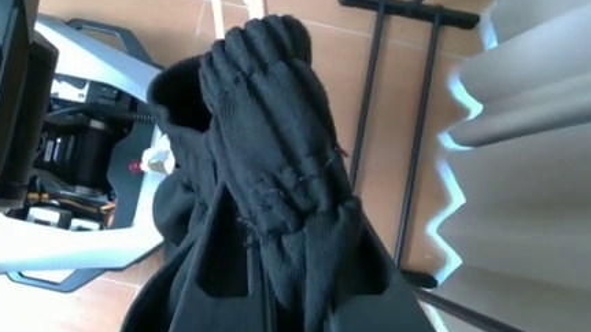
The spot at pixel (527, 227) is at a depth of 0.9 meters.
Of the spot at pixel (479, 48) and the spot at pixel (588, 62), nearest the camera position is the spot at pixel (588, 62).
The straight-line distance between the spot at pixel (417, 98) and the spot at pixel (432, 279) is 0.5 meters.
